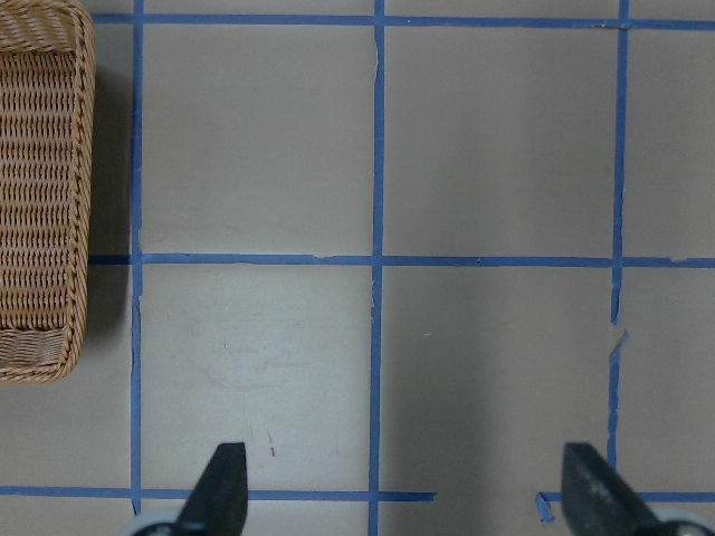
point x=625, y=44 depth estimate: 20 in
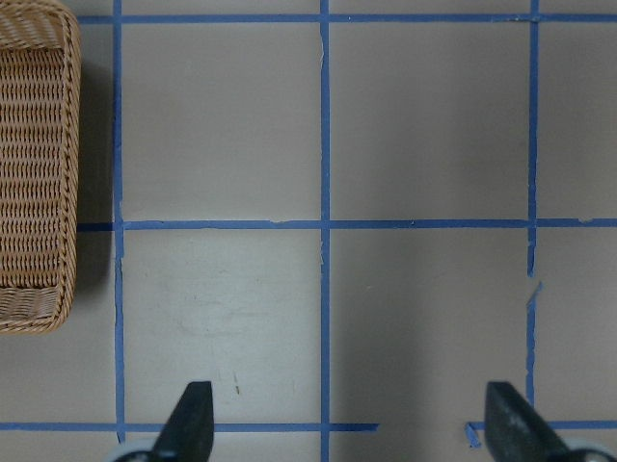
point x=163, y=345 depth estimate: 21 in
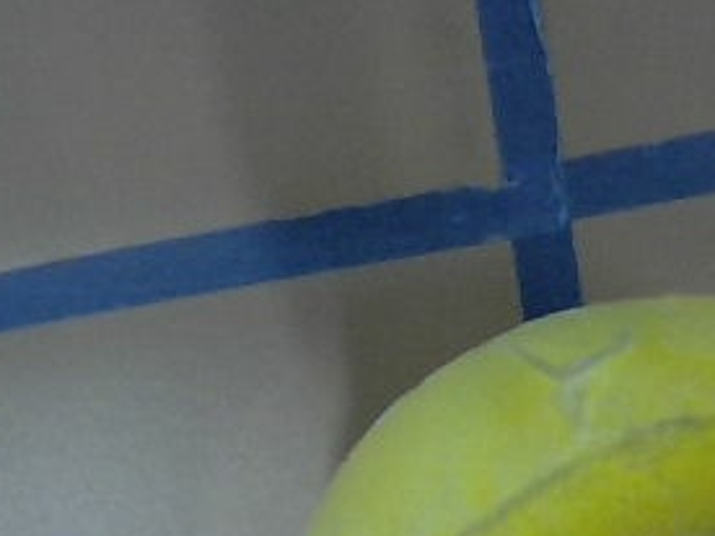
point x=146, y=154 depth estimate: 8 in
